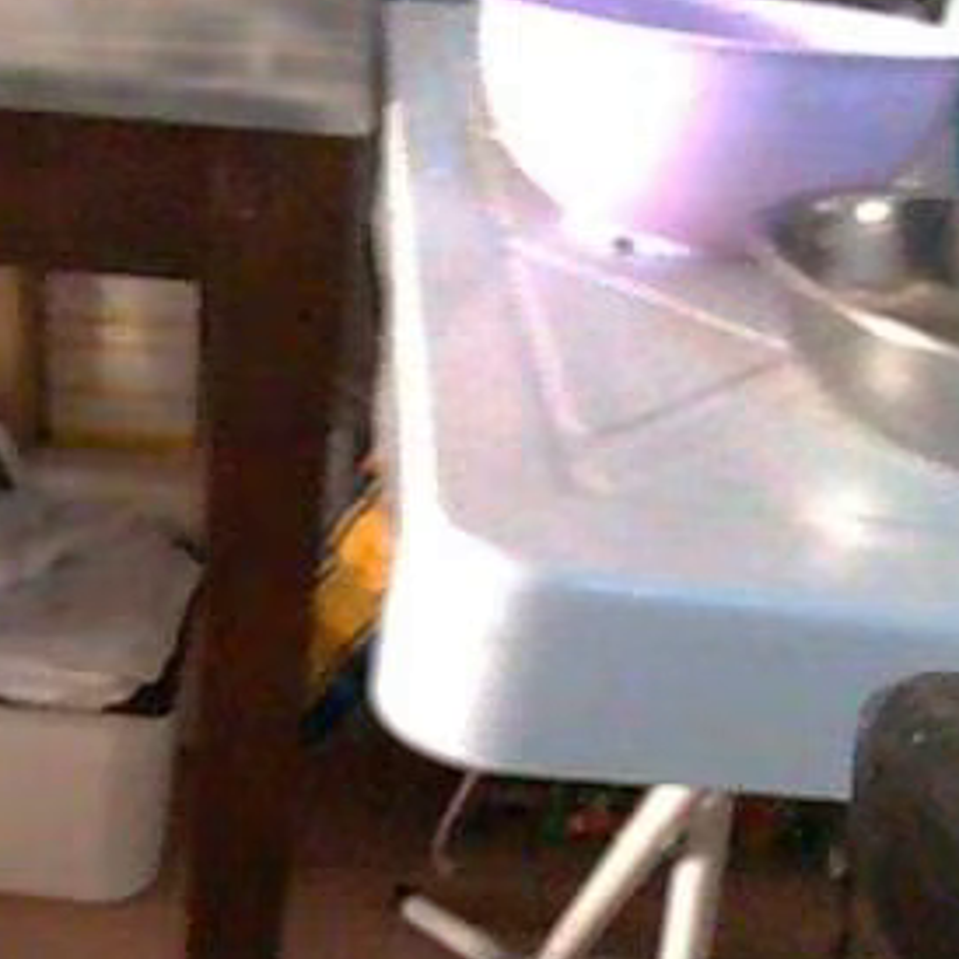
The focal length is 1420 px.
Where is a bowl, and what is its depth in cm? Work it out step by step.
Location: (666, 110)
Edges: (486, 93), (927, 147)
Size in pixels = sqrt((927 - 486)**2 + (147 - 93)**2) = 444 px
Real size ~ 12.4 cm
Depth = focal length * real size / size in pixels = 1420 * 12.4 / 444 = 39.7 cm
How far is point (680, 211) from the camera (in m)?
0.387
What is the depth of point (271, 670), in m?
0.786
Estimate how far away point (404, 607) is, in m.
0.258
